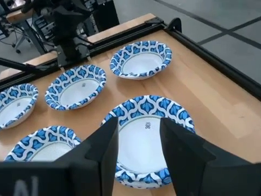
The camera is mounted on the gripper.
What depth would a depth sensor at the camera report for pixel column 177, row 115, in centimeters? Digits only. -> 34.4
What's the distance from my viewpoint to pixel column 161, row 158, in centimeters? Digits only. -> 32.1
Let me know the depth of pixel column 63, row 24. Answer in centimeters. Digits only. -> 45.4
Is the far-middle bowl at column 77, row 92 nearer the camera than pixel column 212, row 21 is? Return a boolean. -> True
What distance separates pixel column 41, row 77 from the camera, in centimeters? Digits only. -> 65.3
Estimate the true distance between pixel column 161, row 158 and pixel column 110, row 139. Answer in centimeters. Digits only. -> 27.2
